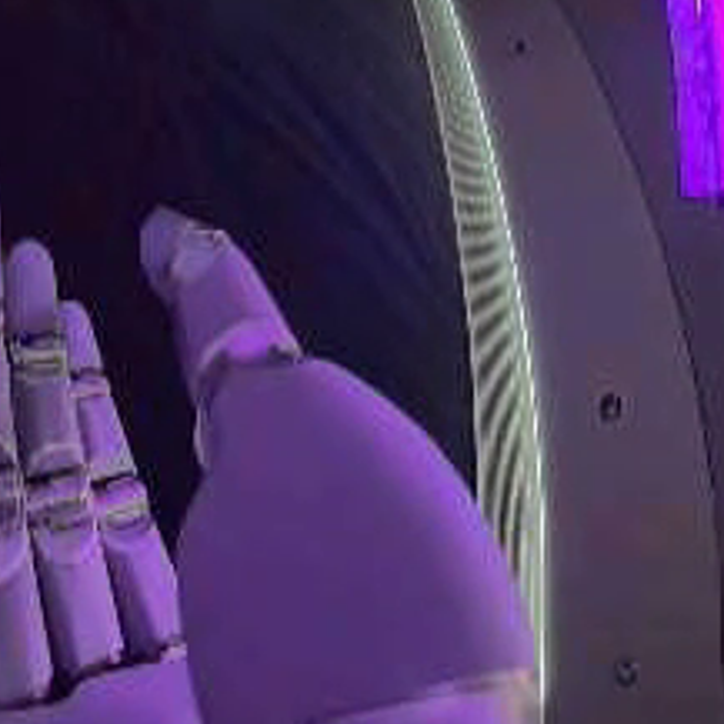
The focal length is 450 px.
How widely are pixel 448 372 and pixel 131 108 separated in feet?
3.351

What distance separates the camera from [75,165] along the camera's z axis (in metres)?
0.574

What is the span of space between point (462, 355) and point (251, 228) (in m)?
0.836

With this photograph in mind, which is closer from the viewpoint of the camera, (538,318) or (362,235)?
(362,235)

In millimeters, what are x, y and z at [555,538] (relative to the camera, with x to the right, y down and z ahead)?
(623, 416, 1354)

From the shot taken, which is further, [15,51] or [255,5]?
[255,5]

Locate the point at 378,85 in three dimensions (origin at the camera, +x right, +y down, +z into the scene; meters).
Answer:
(0.100, -0.780, 1.538)

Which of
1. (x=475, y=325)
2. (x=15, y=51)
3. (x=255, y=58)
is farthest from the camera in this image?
(x=475, y=325)

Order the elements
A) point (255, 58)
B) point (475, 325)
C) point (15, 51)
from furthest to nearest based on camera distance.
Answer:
point (475, 325) > point (255, 58) > point (15, 51)

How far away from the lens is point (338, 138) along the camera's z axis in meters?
1.212

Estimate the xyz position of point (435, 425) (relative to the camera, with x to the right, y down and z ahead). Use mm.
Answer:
(200, 133, 1235)

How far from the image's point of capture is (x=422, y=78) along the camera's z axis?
6.403 ft

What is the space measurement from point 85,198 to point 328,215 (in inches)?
23.76

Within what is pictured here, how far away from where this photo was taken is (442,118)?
1913 mm

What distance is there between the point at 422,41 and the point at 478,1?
1.243ft

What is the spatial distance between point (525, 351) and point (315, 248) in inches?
35.92

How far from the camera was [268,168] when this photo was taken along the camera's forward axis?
943 millimetres

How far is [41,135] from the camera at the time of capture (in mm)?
533

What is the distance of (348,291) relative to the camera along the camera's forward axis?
3.491 feet

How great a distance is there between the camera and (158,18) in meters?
0.790

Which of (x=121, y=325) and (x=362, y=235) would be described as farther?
(x=362, y=235)

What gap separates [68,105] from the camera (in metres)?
0.580

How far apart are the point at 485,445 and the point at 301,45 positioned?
3.524 ft
